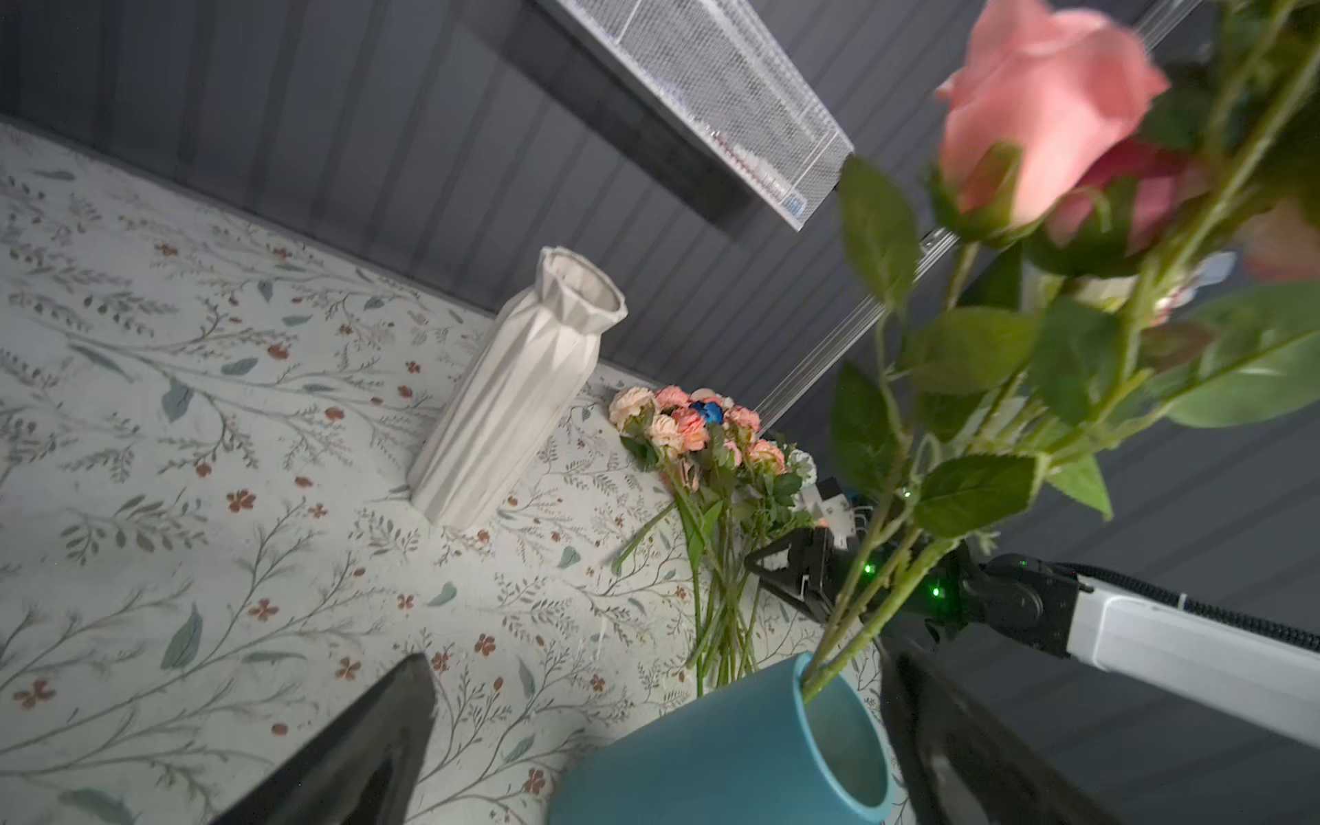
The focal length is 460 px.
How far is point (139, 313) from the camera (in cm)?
36.3
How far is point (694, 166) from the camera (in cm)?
65.5
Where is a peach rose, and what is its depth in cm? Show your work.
Position in the image: (1056, 87)
Opposite edges: (956, 72), (1103, 153)
Size in pixels = √((1103 - 956)² + (153 - 72)²) = 168 px
Real size ≈ 4.9 cm
Depth = focal length · real size / size in pixels = 460 · 4.9 / 168 = 13.4 cm
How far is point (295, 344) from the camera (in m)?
0.433
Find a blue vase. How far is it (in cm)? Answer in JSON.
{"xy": [749, 757], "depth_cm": 22.3}
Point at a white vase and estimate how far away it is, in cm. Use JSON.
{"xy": [529, 370], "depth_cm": 32.6}
